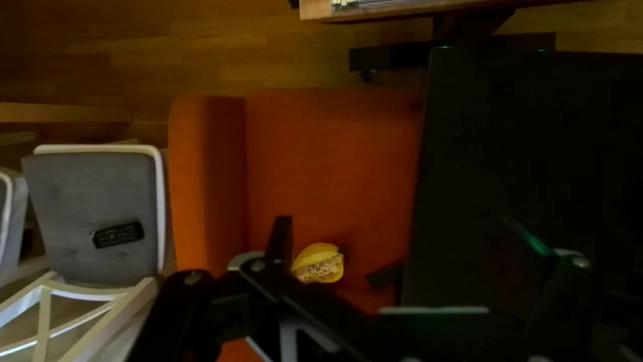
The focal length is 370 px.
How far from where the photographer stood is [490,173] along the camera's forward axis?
46.7 cm

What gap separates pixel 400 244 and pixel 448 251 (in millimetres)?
432

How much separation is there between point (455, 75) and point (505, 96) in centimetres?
6.5

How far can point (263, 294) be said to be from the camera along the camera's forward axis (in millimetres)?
102

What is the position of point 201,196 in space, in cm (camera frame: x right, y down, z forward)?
(-27.1, 2.9, 81.2)

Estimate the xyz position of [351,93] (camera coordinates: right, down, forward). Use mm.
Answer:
(65, -214, 879)

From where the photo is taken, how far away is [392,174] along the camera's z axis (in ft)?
2.93

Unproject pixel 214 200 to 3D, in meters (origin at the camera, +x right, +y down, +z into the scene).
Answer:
(-0.250, 0.040, 0.840)

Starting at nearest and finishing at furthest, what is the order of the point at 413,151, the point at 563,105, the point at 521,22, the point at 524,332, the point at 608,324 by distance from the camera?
the point at 524,332, the point at 608,324, the point at 563,105, the point at 413,151, the point at 521,22

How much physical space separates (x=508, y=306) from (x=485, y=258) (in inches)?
2.89

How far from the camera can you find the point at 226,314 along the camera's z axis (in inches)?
4.39

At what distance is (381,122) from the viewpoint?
87.6cm

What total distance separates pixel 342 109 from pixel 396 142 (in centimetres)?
15.1

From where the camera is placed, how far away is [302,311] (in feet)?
0.29

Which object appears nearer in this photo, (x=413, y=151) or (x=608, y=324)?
(x=608, y=324)

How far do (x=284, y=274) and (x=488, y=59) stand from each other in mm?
433

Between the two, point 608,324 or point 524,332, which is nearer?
point 524,332

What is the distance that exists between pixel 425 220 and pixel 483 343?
1.378 ft

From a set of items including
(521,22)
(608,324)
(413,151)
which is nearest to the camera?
(608,324)

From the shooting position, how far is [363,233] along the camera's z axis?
936 millimetres

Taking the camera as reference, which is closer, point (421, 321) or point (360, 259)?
point (421, 321)

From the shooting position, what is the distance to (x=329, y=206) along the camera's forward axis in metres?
0.94

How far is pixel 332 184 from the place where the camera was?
92.8 cm
